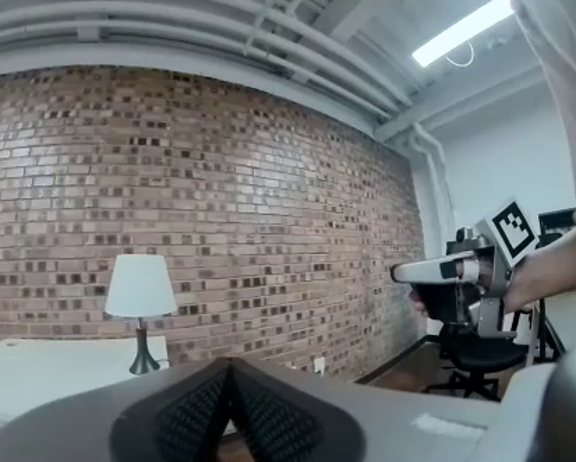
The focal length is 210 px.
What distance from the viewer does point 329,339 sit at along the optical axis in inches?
55.71

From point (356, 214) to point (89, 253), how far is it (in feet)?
6.113

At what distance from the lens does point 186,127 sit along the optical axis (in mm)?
1072

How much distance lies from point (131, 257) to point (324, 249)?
125.4cm

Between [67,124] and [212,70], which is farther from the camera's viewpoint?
[212,70]

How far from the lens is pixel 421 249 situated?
8.538ft

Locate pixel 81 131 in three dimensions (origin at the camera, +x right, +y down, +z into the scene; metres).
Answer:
(-1.010, -0.567, 0.709)

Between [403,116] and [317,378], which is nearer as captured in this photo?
[317,378]

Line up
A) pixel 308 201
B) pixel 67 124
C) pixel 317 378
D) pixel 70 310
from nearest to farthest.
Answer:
pixel 317 378 < pixel 70 310 < pixel 67 124 < pixel 308 201

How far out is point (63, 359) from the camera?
36.7cm

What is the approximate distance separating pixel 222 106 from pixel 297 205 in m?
0.825

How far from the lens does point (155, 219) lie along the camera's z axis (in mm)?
879

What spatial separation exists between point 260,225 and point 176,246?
500 mm

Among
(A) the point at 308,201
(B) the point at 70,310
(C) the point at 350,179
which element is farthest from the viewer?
(C) the point at 350,179

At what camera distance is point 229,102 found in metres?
1.292

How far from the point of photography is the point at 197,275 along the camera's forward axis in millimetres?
956

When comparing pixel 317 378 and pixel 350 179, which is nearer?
pixel 317 378

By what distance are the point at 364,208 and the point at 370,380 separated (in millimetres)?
1503

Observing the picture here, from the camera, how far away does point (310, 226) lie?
4.820 ft

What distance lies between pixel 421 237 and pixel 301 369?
7.519 ft

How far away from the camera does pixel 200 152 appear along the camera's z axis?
109.2cm

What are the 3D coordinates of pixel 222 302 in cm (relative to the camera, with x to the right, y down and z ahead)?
(-32.8, 37.0, 100.8)

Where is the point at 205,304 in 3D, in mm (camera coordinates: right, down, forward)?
(-400, 372, 952)
